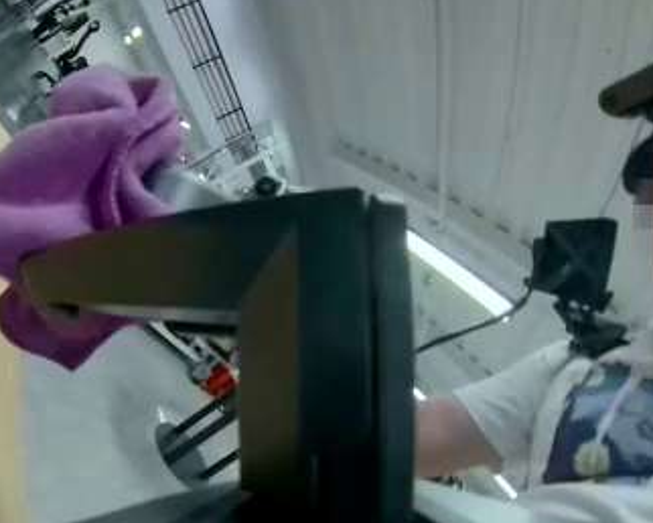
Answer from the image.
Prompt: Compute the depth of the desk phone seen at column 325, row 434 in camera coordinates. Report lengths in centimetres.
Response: Roughly 6.1 centimetres

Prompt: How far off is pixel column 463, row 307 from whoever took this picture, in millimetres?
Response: Roughly 3044 millimetres

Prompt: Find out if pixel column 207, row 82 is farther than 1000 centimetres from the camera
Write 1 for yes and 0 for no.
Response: 0

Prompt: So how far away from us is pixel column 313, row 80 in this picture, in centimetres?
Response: Roughly 292.6 centimetres

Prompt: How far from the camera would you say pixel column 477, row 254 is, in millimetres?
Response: Roughly 2427 millimetres

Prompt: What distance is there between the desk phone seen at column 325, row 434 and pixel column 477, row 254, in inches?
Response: Roughly 105.2 inches

